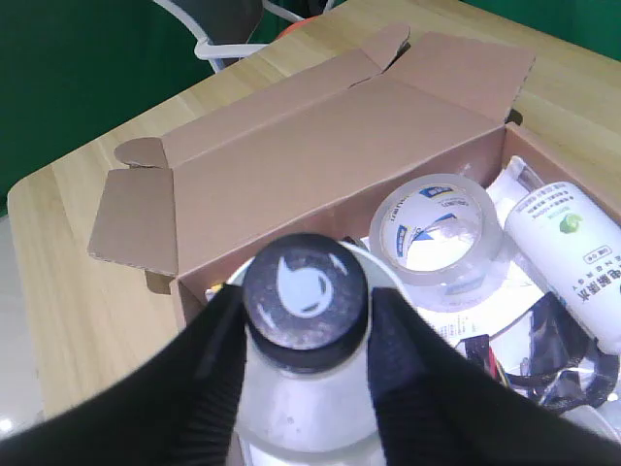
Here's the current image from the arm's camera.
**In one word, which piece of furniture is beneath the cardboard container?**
Table

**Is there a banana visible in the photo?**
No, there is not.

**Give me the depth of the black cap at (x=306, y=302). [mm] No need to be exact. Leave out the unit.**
106

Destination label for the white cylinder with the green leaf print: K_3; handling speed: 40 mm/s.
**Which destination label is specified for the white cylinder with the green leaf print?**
K_3

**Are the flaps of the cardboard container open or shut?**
Open

